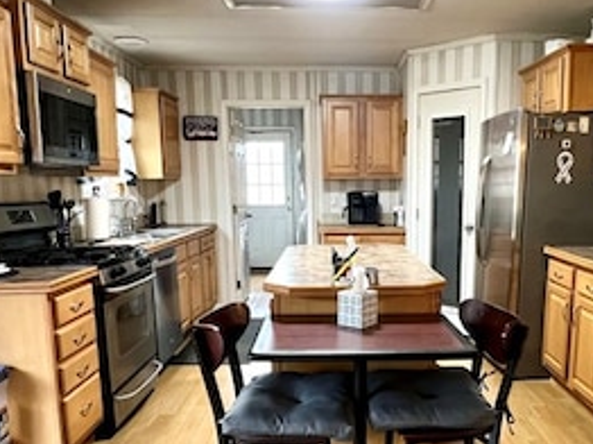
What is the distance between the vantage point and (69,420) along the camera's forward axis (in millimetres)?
2714

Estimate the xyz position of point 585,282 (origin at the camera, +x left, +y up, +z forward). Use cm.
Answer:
(-160, -34, 307)

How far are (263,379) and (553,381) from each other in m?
2.28

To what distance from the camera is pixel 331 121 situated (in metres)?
5.91

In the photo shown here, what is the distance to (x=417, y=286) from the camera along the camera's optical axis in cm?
246

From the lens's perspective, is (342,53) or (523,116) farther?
(342,53)

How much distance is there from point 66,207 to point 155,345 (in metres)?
1.03

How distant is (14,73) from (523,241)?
2.91 m

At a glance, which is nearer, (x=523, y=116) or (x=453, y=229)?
(x=523, y=116)

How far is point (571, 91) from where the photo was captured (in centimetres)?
363

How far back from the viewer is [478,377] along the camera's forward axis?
7.80 feet

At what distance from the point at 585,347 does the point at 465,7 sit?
2305 millimetres

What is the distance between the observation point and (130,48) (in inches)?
211

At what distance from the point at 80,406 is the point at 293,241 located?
5.63m

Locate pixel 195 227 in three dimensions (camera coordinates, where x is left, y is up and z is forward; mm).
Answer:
(895, -89, 5708)

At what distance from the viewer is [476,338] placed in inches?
90.7

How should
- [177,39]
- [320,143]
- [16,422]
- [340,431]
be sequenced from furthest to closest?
[320,143], [177,39], [16,422], [340,431]

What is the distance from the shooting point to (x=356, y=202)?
234 inches

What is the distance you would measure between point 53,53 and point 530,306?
3.11m

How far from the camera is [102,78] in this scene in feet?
13.9

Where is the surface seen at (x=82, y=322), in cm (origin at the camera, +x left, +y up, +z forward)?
(99, -50, 292)

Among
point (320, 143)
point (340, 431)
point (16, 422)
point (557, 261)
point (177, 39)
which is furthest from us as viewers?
point (320, 143)

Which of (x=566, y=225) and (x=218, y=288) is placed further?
(x=218, y=288)
